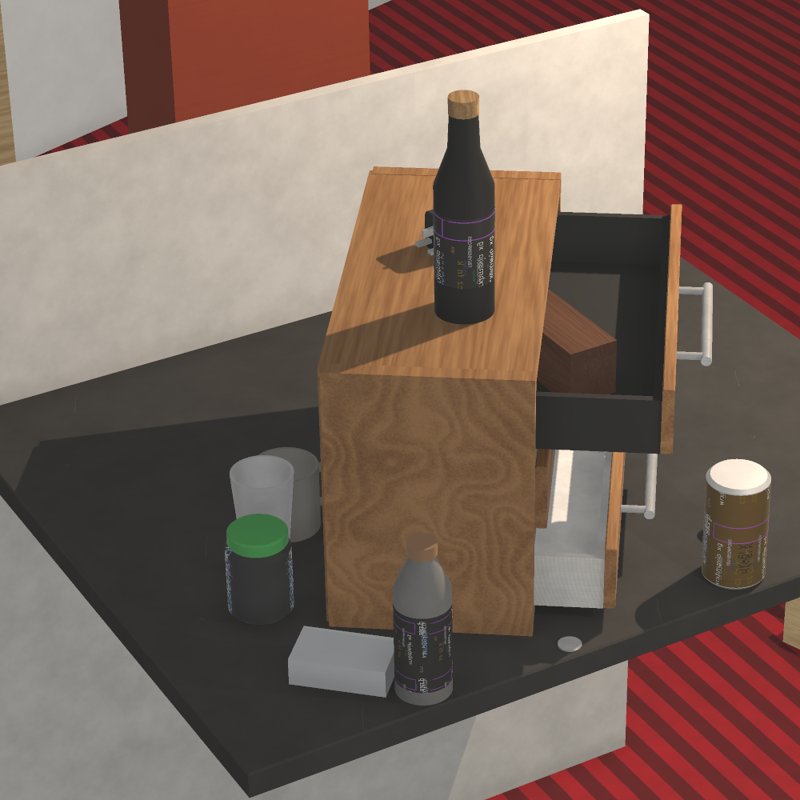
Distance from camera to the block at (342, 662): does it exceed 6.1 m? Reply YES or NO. NO
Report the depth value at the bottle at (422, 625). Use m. Roughly 2.56 m
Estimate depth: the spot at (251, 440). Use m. Roughly 3.04 m
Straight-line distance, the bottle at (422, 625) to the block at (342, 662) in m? Roughly 0.11 m
